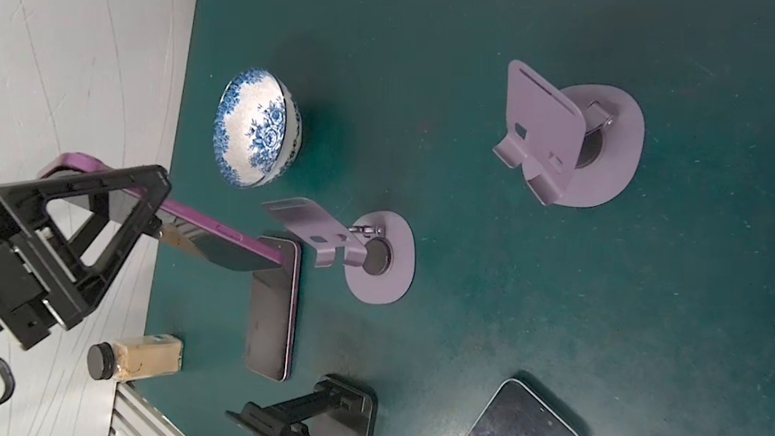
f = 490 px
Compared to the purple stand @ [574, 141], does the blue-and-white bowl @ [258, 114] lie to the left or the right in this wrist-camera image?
Left
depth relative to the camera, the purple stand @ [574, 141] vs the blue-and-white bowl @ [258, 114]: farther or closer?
Closer
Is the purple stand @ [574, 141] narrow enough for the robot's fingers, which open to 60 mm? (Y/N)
N
